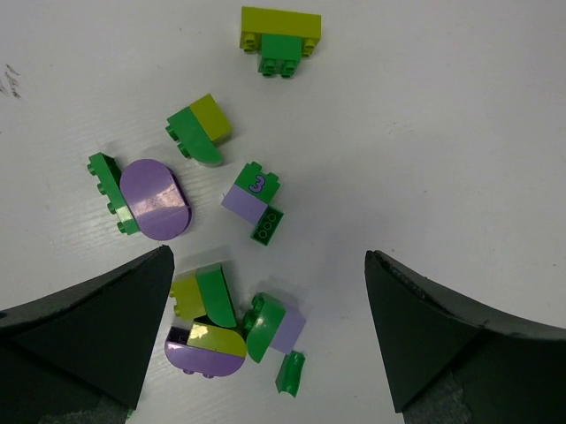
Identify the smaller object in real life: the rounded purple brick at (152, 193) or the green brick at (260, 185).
The green brick.
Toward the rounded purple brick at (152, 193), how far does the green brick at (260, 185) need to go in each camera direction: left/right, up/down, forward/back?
7.9 centimetres to the left, 0.8 centimetres down, 1.4 centimetres back.
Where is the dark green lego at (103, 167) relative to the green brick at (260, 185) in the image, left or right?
Left.
